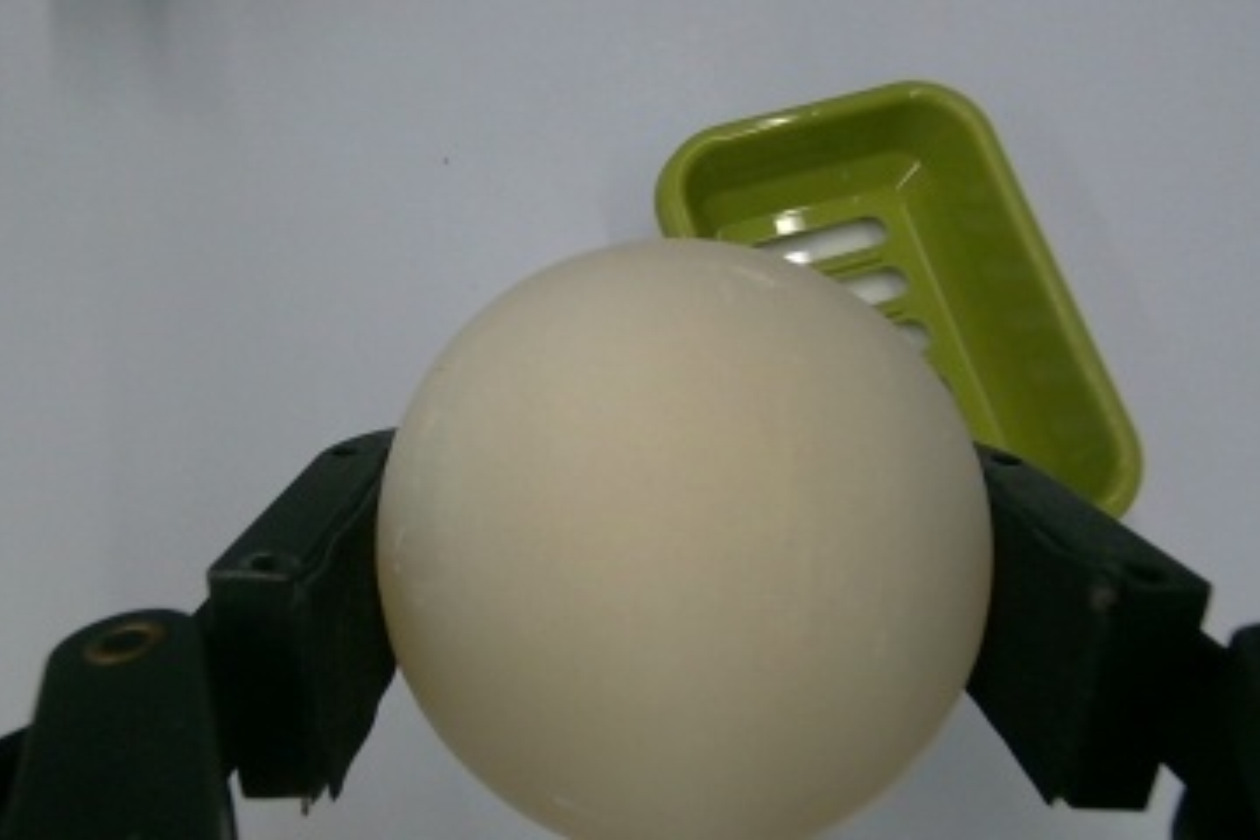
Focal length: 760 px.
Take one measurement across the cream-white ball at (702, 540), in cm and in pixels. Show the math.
Actual size ≈ 6.4 cm
Edge pixels: (379, 540), (988, 540)
Size in the image = 988 - 379 = 609 px
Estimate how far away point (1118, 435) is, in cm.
18.0
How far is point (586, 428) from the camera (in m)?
0.073
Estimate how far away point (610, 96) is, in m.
0.254
